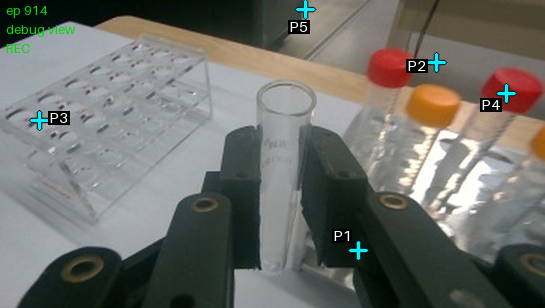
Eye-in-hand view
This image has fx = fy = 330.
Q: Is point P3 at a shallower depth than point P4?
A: No.
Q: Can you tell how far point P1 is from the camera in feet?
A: Somewhere near 0.3 feet.
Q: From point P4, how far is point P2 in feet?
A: About 6.5 feet apart.
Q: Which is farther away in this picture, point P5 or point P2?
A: The more distant is point P5.
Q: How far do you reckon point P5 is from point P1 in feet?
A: That's roughly 8.6 feet.
